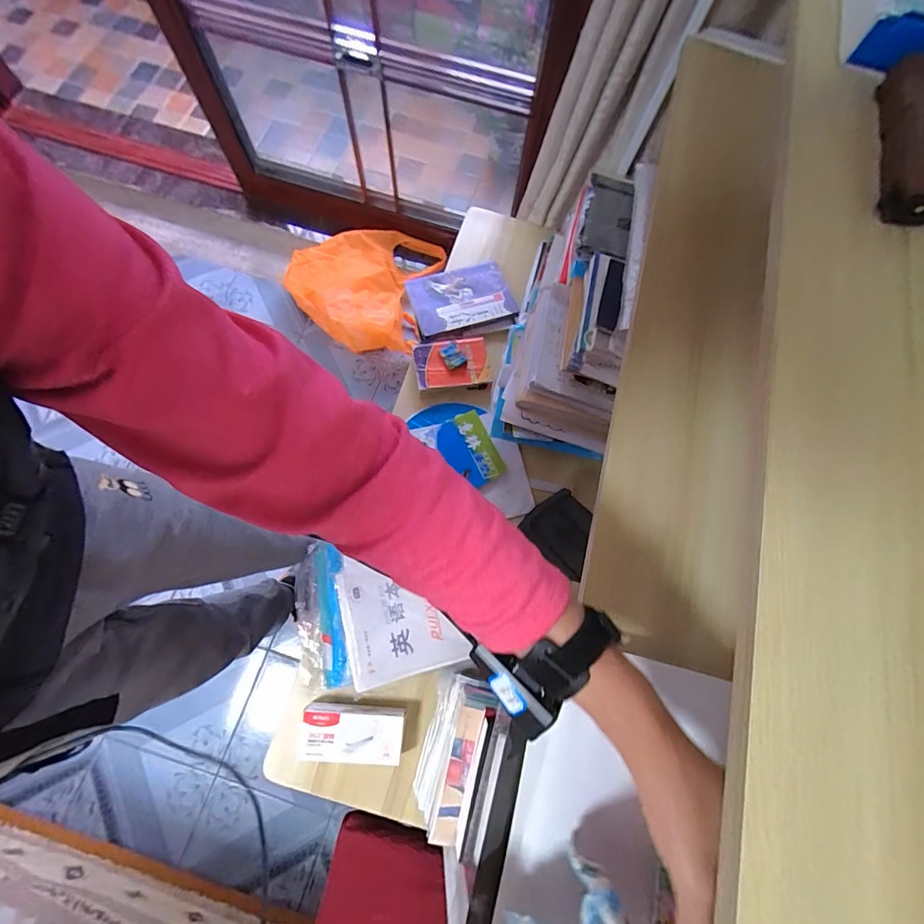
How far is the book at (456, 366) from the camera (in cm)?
85.4
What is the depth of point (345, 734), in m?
0.653
